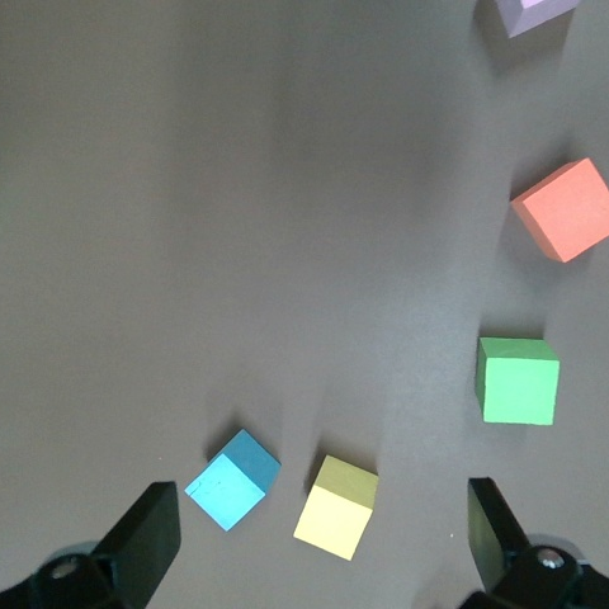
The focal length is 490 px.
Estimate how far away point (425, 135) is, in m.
0.45
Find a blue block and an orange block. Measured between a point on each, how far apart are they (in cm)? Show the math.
Blue block: pixel (240, 475), depth ~ 47.1 cm
Orange block: pixel (570, 212), depth ~ 39.2 cm
Gap across the image ~ 37.0 cm
Depth gap = 47.1 - 39.2 = 7.9 cm
Straight-line distance = sqrt(gap across the image**2 + depth gap**2) = sqrt(37.0**2 + 7.9**2) = 37.8 cm
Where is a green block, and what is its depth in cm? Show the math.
Location: (519, 368)
Opposite edges: (515, 423), (519, 338)
Size in the image = sqrt((519 - 515)**2 + (423 - 338)**2) = 85 px
Physical size ~ 7.9 cm
Distance = focal length * physical size / size in the image = 490 * 7.9 / 85 = 45.5 cm
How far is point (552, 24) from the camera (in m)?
0.42
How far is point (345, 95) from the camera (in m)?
0.45
